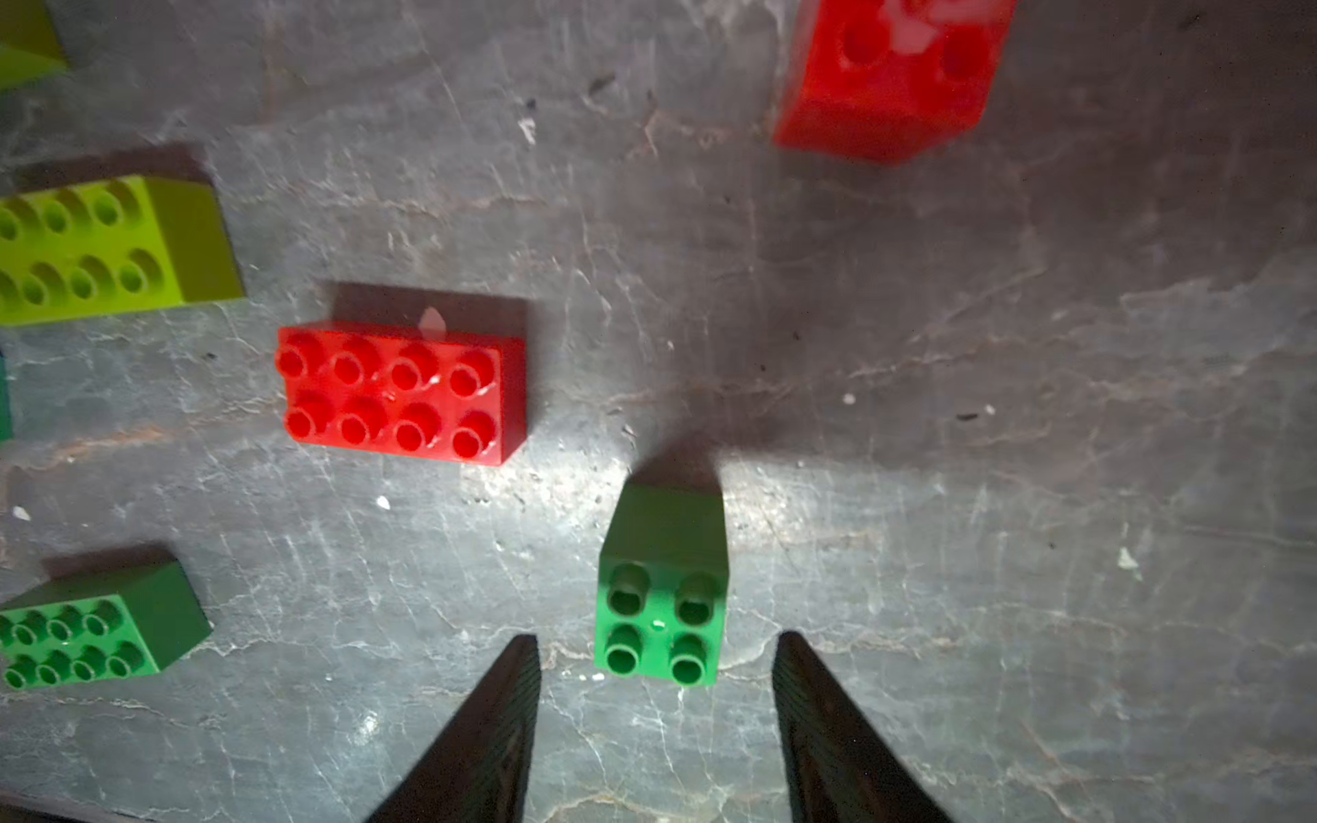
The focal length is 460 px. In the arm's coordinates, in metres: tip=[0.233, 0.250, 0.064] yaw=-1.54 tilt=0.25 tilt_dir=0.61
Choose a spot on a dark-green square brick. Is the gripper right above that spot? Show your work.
Dark-green square brick: at (658, 620)
Going straight down, the gripper lands at: (665, 603)
Offset right in the picture ≈ -0.002 m
Offset up in the picture ≈ -0.005 m
Picture right, in the arm's axes = (cos(yaw), sin(yaw)) = (cos(-1.54), sin(-1.54)) = (0.031, -1.000)
Picture up, in the arm's axes = (-sin(yaw), cos(yaw)) = (1.000, 0.031)
Move = offset right * picture right + offset up * picture up = -0.002 * (0.031, -1.000) + (-0.005) * (1.000, 0.031) = (-0.005, 0.002) m
New position = tip + move = (0.233, 0.250) + (-0.005, 0.002) = (0.228, 0.252) m
Distance to move = sqrt((-0.005)^2 + 0.002^2) = 0.005 m
Lined up (within 0.02 m)? 0.005 < 0.02, so yes
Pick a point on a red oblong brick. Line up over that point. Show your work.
Red oblong brick: at (401, 393)
Going straight down, the gripper lands at: (665, 603)
Offset right in the picture ≈ -0.073 m
Offset up in the picture ≈ 0.043 m
Picture right, in the arm's axes = (cos(yaw), sin(yaw)) = (cos(-1.54), sin(-1.54)) = (0.031, -1.000)
Picture up, in the arm's axes = (-sin(yaw), cos(yaw)) = (1.000, 0.031)
Move = offset right * picture right + offset up * picture up = -0.073 * (0.031, -1.000) + 0.043 * (1.000, 0.031) = (0.041, 0.074) m
New position = tip + move = (0.233, 0.250) + (0.041, 0.074) = (0.274, 0.324) m
Distance to move = sqrt(0.041^2 + 0.074^2) = 0.085 m
Lined up already (within 0.02 m)? 0.085 >= 0.02, so no
